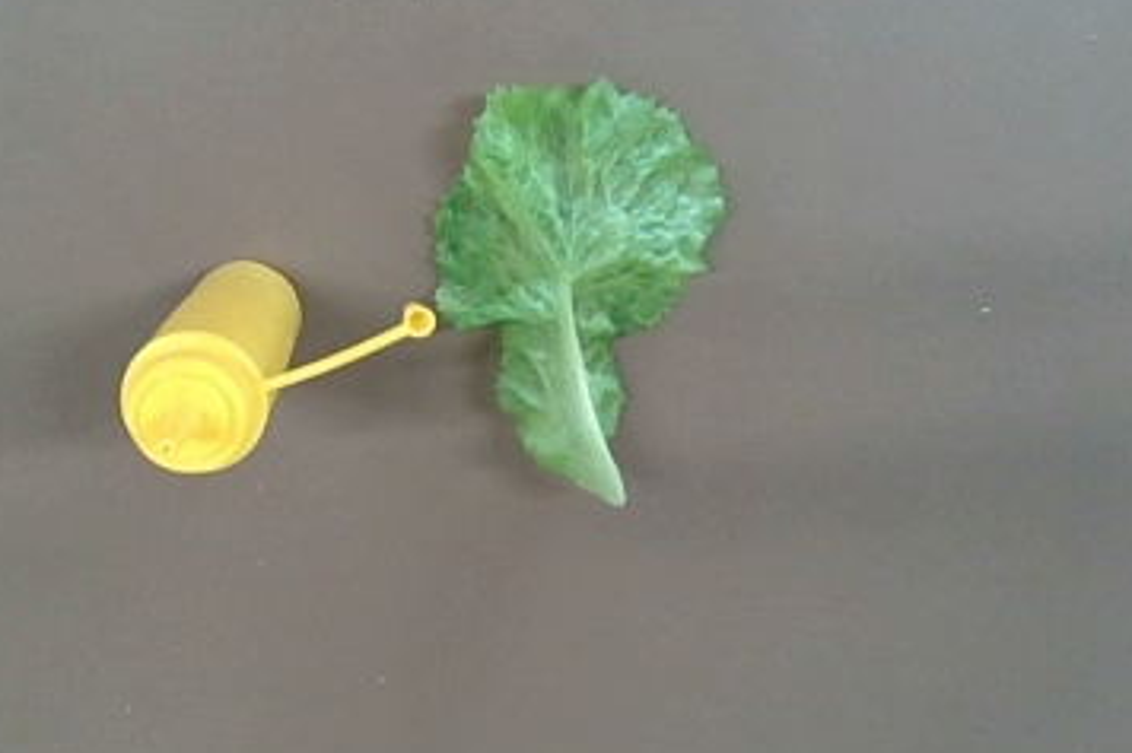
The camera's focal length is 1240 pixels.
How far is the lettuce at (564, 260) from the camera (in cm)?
50.3
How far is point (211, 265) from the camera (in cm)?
52.2
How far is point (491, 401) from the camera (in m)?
0.539
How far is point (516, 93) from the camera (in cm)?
49.2
